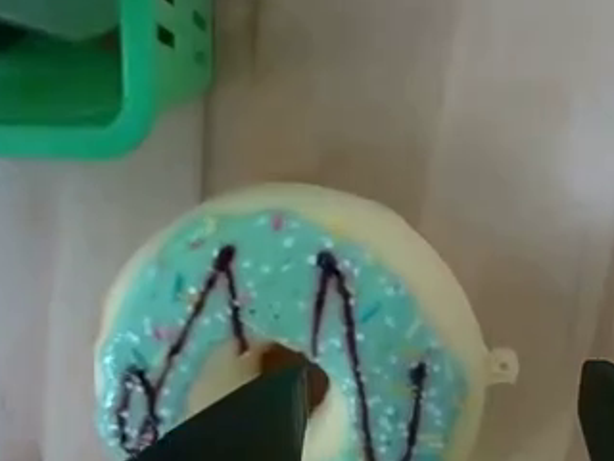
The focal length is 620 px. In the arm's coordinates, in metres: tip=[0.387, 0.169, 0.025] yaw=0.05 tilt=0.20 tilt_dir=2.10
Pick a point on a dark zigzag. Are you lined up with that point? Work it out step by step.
Dark zigzag: pixel (359, 387)
Going straight down, the gripper lands at: (449, 368)
Error right in the picture ≈ -0.017 m
Error up in the picture ≈ -0.004 m
Picture right, in the arm's axes = (cos(yaw), sin(yaw)) = (cos(0.05), sin(0.05)) = (0.999, 0.050)
Picture up, in the arm's axes = (-sin(yaw), cos(yaw)) = (-0.050, 0.999)
Move = error right · picture right + error up · picture up = -0.017 · (0.999, 0.050) + (-0.004) · (-0.050, 0.999) = (-0.017, -0.005) m
New position = tip + move = (0.387, 0.169) + (-0.017, -0.005) = (0.370, 0.164) m
Distance to move = √((-0.017)² + (-0.005)²) = 0.018 m
Lined up (within 0.02 m)? 0.018 < 0.02, so yes
